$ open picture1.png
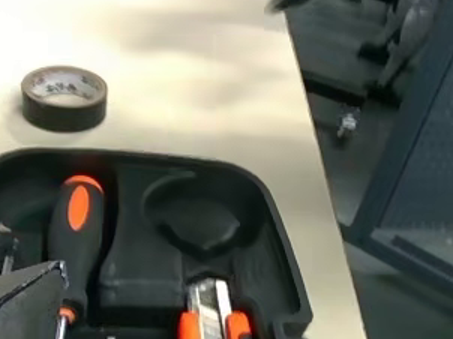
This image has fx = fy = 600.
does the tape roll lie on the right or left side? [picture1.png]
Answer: Left.
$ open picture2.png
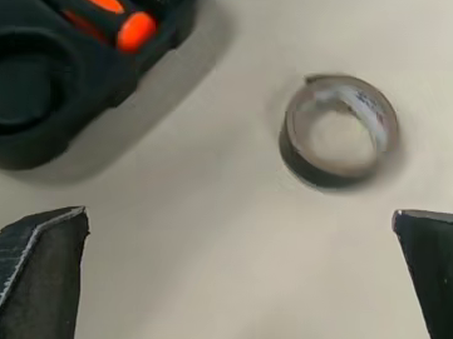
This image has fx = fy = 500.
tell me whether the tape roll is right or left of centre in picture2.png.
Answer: Right.
